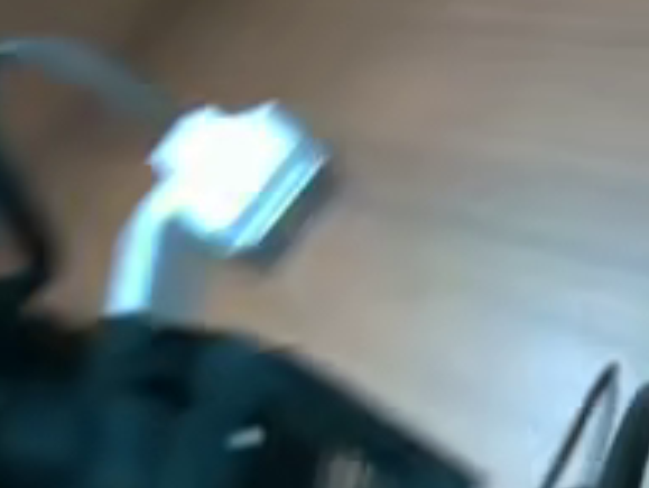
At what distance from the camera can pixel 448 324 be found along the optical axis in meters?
0.601

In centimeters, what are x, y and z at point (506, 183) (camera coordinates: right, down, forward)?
(10.6, -3.5, 63.6)

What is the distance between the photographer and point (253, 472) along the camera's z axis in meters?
0.280

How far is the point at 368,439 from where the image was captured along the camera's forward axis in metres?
0.282

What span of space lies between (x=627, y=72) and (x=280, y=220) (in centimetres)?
36.3

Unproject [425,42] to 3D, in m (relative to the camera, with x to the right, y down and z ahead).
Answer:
(0.071, -0.136, 0.760)

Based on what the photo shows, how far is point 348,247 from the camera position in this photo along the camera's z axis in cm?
68.8

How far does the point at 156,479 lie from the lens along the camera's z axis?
27.7 cm

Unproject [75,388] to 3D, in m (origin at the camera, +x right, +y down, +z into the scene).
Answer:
(-0.062, 0.038, 0.301)

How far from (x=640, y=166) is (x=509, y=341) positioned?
120 mm

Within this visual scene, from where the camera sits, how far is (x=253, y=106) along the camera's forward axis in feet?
2.756

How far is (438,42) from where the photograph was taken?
2.460 feet

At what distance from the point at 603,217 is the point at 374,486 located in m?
0.332

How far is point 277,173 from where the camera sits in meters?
0.319

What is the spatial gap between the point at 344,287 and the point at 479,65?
0.171 metres

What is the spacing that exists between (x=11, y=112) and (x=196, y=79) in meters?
0.164

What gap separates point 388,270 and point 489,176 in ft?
0.267

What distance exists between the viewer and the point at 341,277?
0.677 metres
